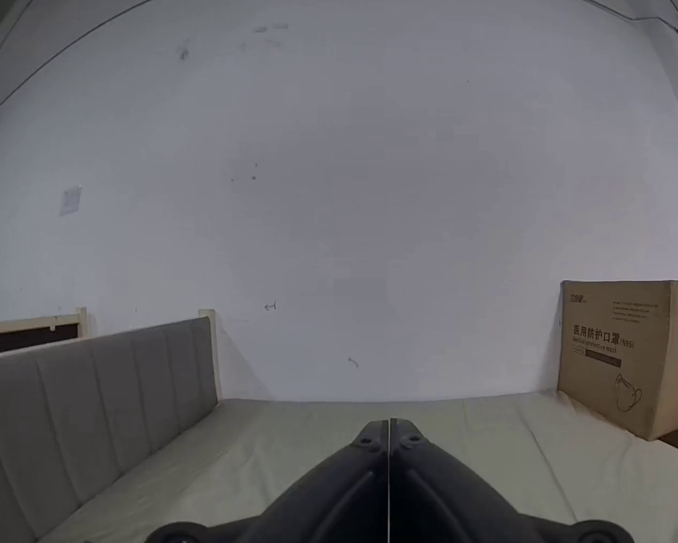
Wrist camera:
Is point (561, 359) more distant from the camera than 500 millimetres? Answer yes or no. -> Yes
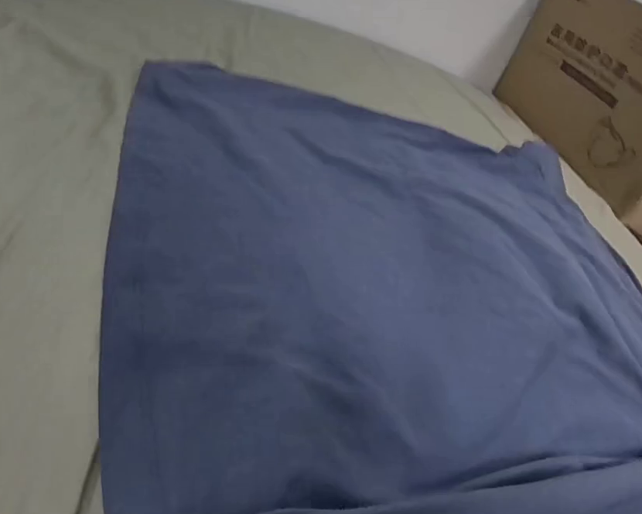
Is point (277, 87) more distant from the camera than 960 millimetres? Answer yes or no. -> No
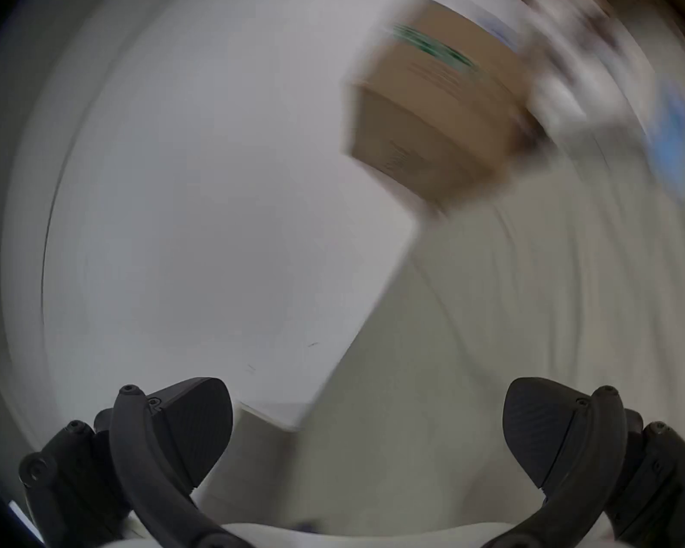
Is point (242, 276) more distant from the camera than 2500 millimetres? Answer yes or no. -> No
